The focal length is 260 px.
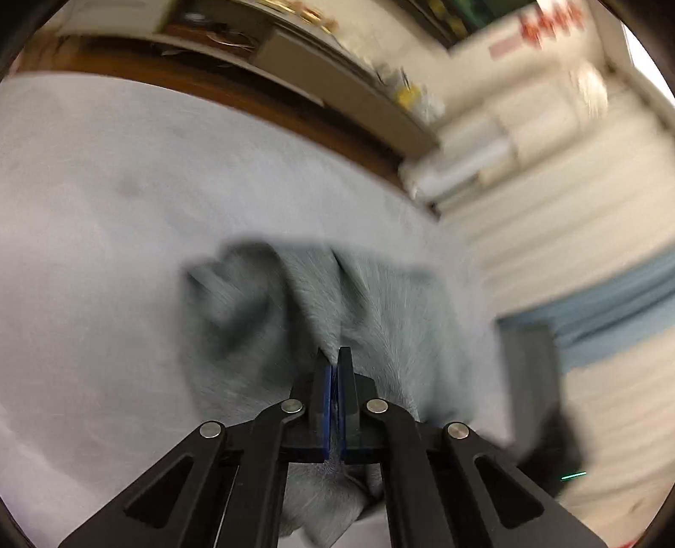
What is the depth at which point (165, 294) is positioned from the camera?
142 mm

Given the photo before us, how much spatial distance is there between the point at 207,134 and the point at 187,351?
201 millimetres

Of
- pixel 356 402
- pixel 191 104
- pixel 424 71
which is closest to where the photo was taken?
pixel 356 402

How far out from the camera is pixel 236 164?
22.1cm

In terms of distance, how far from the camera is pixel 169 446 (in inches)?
4.13

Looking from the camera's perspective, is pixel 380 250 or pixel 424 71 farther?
pixel 424 71

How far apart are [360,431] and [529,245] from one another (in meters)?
1.80

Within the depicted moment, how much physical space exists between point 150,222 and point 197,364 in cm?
10.4

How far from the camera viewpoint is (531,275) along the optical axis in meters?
1.35

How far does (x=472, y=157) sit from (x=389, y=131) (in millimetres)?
579

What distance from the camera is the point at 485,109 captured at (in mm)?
1221

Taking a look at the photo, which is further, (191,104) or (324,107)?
(324,107)

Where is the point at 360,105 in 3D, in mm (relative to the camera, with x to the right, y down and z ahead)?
(120, -844, 1119)

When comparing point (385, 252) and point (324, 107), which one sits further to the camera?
point (324, 107)

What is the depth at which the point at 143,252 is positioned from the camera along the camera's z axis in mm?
140

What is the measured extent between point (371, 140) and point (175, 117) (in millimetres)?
1431

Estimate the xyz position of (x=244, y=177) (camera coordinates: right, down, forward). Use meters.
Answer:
(-0.085, -0.091, 0.222)

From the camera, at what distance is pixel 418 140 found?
4.440ft

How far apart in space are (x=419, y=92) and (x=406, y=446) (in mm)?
1664

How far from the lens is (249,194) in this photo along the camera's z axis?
0.719 ft

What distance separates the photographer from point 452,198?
1.79 m

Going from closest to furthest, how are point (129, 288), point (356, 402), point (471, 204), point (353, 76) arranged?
point (356, 402)
point (129, 288)
point (353, 76)
point (471, 204)

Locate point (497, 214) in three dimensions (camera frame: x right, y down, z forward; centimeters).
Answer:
(109.6, -42.5, 154.0)
